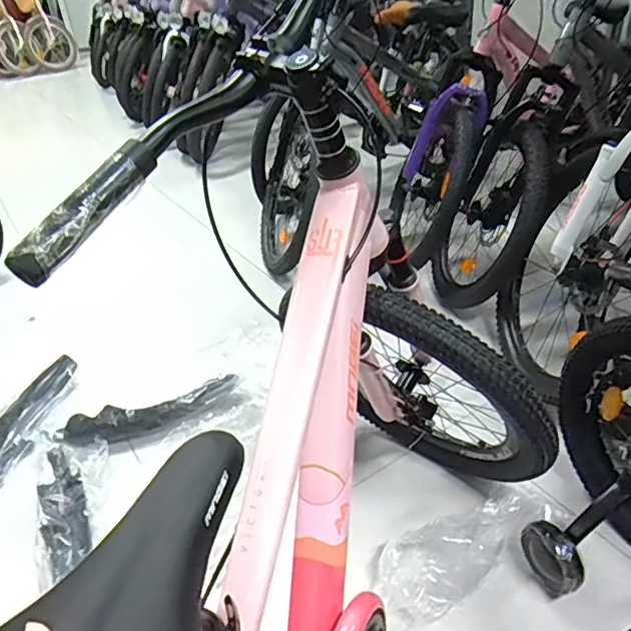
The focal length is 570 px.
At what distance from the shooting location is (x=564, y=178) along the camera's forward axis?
4.015ft

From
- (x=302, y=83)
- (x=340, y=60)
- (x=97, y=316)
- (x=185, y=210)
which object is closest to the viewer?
(x=302, y=83)

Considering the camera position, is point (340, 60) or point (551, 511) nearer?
point (551, 511)

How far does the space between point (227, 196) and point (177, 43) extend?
2.651 feet

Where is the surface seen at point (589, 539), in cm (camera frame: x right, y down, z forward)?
(44.7, 36.6, 92.3)

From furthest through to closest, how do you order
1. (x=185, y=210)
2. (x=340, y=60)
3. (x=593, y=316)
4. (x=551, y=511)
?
(x=185, y=210), (x=340, y=60), (x=593, y=316), (x=551, y=511)

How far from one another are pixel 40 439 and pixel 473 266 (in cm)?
103.4

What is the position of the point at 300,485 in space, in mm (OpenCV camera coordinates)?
(-15, 173, 575)

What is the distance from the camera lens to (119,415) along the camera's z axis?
1.19m

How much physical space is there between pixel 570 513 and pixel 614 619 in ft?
0.53

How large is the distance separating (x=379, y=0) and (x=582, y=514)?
1.36m

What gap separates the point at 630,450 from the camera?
801mm

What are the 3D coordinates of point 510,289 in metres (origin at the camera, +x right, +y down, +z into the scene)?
(0.432, -0.057, 1.255)

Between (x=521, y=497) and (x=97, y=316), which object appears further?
(x=97, y=316)

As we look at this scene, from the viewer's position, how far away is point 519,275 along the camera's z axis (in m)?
1.25

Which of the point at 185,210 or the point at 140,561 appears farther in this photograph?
the point at 185,210

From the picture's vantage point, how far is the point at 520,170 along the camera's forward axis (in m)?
1.26

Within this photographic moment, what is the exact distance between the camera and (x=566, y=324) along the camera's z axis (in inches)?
48.47

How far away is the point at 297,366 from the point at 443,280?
1.05 meters

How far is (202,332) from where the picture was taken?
1.41 meters

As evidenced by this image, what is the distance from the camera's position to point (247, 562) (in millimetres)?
448

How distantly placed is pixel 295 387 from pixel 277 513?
0.11 meters

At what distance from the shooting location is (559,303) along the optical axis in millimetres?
1179
